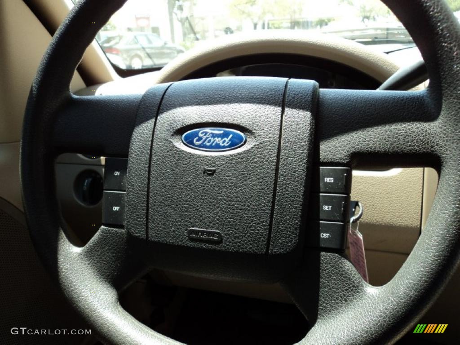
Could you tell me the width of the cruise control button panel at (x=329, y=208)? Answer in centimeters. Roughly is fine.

~3 centimeters

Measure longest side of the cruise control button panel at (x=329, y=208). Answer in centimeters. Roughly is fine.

~7 centimeters

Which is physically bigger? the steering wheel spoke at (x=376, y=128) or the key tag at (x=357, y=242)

The steering wheel spoke

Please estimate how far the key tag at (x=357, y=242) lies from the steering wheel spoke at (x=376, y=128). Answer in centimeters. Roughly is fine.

~12 centimeters

